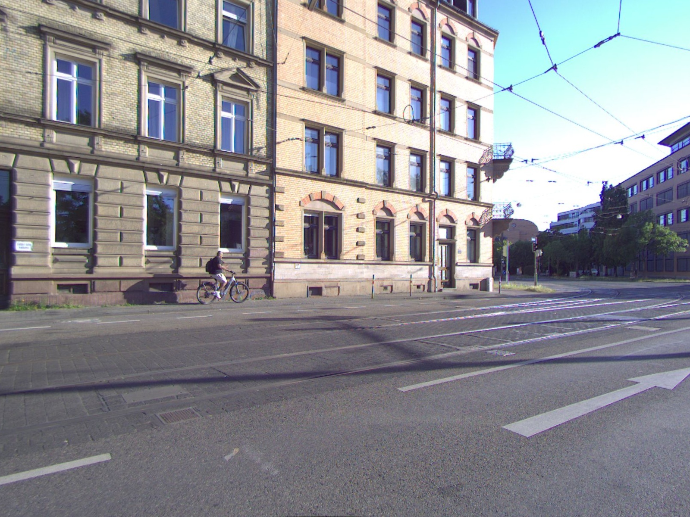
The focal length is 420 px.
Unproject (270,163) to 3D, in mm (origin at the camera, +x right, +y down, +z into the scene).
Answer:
(-2997, -3651, 16861)

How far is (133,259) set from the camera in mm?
13771

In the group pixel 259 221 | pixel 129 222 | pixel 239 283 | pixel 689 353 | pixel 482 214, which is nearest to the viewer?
pixel 689 353

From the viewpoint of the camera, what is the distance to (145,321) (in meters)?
8.83

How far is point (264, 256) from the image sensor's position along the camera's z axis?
16758 mm

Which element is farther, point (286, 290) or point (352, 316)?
point (286, 290)

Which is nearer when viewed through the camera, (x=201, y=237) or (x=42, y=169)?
(x=42, y=169)

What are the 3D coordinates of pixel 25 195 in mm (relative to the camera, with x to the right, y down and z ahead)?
(-9236, -1753, 11895)

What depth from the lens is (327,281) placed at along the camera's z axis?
60.8 feet

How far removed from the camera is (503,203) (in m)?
27.8

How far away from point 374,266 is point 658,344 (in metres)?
13.5

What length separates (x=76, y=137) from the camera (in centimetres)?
1275

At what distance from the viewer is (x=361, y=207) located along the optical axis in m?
19.8

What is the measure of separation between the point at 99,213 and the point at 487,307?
12.5 metres

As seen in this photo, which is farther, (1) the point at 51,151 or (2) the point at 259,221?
(2) the point at 259,221

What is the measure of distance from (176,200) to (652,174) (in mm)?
84156

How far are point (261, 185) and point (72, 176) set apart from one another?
643cm

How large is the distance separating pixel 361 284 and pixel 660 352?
44.0ft

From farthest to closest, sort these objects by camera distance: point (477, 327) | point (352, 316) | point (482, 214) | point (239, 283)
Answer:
point (482, 214) → point (239, 283) → point (352, 316) → point (477, 327)

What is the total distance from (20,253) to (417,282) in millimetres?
16877

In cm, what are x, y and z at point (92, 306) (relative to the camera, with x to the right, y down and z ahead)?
(-711, 129, 1164)

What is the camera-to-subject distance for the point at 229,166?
15.8 metres

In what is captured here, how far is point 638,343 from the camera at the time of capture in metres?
7.76
